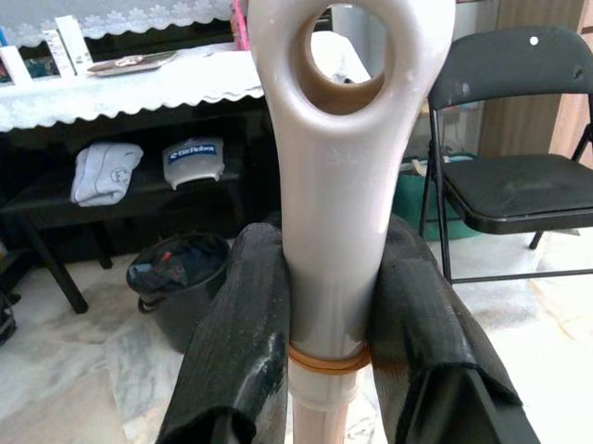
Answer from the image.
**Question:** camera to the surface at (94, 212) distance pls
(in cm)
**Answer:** around 102.2 centimeters

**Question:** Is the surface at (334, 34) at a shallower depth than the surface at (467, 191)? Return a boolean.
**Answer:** false

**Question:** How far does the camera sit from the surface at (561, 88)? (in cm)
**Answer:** around 93.7 centimeters

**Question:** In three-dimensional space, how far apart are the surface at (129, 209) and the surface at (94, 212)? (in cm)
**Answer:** around 9.3 centimeters

